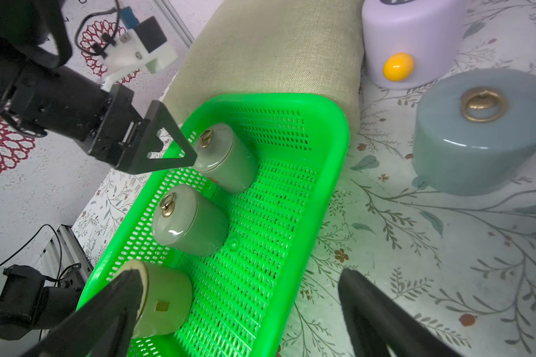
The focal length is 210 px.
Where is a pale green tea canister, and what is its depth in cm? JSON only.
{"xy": [190, 224], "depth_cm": 27.5}
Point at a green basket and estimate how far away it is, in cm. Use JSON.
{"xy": [292, 128], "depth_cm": 30.2}
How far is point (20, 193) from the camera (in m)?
0.582
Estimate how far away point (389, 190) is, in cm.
25.4
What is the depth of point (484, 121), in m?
0.160
